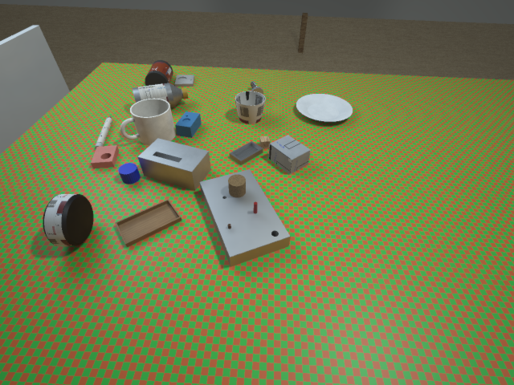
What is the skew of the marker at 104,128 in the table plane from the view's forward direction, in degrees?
10
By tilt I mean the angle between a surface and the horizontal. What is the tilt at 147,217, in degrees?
1
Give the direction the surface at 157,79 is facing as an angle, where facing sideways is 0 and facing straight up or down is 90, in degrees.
1
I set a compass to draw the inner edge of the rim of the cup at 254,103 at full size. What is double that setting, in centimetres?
8
